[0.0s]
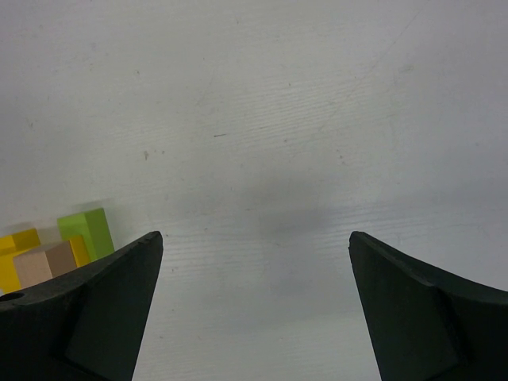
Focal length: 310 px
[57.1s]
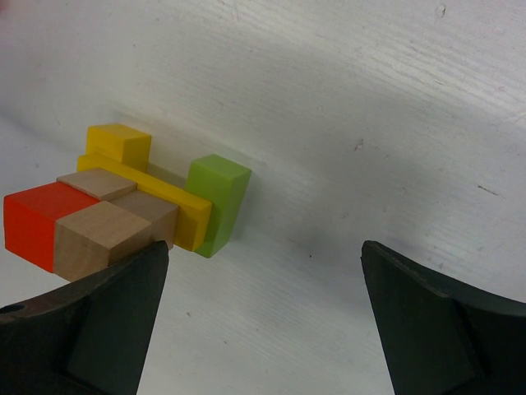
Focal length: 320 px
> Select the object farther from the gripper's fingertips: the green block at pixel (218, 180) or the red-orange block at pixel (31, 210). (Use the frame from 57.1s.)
The red-orange block.
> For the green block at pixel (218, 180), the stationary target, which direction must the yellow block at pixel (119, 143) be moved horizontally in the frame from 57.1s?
Right.
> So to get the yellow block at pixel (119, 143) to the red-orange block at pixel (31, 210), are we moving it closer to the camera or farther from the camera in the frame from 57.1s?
Closer.
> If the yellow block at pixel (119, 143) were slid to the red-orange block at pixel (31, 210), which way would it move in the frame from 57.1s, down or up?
Down.
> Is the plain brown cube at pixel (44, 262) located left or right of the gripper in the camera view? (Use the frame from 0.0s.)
Left.
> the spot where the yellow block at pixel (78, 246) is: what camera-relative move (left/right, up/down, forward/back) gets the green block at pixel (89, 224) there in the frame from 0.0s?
Left 0.4 cm; down 1.6 cm; back 0.8 cm.
